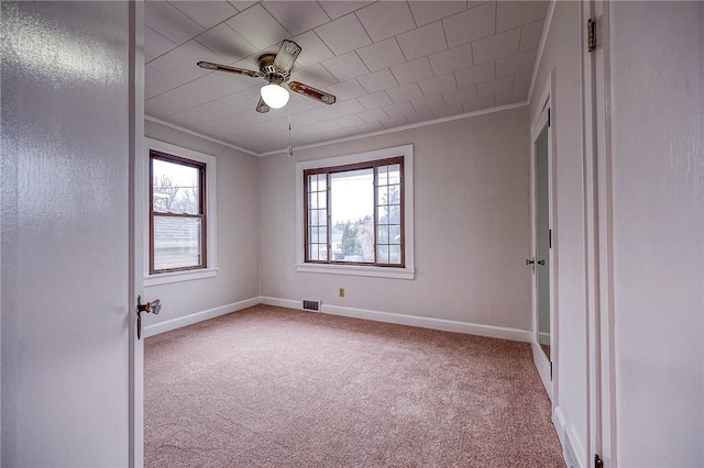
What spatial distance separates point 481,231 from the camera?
344 cm

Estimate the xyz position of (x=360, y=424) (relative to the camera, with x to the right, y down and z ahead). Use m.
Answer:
(0.05, 1.19, 1.87)

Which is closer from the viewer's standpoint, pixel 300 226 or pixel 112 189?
pixel 112 189

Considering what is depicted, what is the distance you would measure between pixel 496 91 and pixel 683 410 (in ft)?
9.79

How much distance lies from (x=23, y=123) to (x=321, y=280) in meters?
4.02

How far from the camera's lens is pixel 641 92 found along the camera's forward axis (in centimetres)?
79

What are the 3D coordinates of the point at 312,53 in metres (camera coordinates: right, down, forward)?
(-0.30, -1.38, 2.28)

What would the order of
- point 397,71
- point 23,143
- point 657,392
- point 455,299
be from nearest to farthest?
point 23,143
point 657,392
point 397,71
point 455,299

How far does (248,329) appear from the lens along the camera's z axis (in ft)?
12.3

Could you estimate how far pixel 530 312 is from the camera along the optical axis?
10.4ft

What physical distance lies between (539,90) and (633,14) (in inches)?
72.9

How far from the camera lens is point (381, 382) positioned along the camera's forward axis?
240 cm

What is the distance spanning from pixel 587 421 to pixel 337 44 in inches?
102

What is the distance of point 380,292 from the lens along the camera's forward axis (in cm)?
406

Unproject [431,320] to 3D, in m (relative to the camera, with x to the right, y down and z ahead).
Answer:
(0.99, 1.07, 3.70)

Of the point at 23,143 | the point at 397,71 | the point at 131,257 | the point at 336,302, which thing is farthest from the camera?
the point at 336,302

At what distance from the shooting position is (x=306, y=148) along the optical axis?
4633mm

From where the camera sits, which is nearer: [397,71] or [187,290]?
[397,71]

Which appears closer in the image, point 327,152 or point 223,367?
point 223,367

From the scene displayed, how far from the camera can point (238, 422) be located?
1.90m

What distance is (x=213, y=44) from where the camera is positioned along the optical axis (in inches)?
85.2

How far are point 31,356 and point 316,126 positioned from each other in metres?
3.62

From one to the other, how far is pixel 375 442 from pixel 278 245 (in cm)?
358
